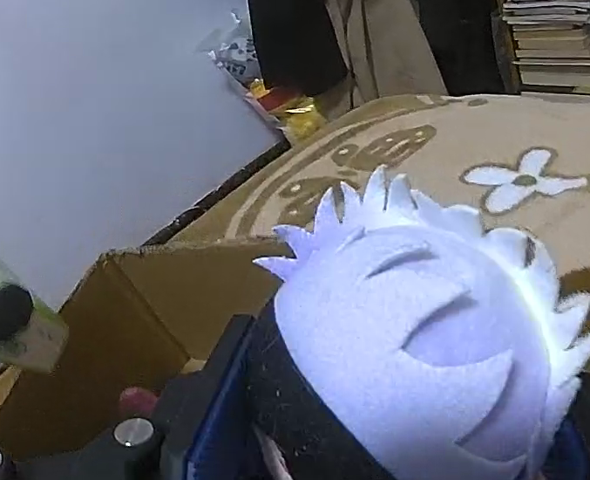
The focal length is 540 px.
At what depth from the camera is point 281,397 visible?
0.09 meters

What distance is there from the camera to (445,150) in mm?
489

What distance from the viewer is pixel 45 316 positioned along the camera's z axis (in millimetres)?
213

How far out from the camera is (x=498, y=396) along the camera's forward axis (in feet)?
0.26

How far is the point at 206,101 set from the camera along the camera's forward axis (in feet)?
4.26

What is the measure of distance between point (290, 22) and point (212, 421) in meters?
1.12

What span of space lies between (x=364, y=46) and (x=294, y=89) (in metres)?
0.19

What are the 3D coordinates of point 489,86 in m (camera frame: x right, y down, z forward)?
(0.456, -0.362, 1.179)

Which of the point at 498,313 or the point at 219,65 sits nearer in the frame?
the point at 498,313

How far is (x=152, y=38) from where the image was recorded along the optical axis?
3.826ft

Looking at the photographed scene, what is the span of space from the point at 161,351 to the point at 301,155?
33.1 cm

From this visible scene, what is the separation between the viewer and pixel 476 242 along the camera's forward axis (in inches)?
3.75

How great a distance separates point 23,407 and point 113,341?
77 millimetres

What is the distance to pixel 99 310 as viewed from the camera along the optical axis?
307mm

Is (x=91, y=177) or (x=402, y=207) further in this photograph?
(x=91, y=177)

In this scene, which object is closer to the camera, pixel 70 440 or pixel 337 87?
pixel 70 440

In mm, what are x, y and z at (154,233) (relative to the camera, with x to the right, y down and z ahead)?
(-356, -12, 1330)

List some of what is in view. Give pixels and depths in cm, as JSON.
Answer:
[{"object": "white-haired plush doll", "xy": [425, 352], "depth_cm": 8.3}, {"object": "box", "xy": [105, 353], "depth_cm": 30.9}]
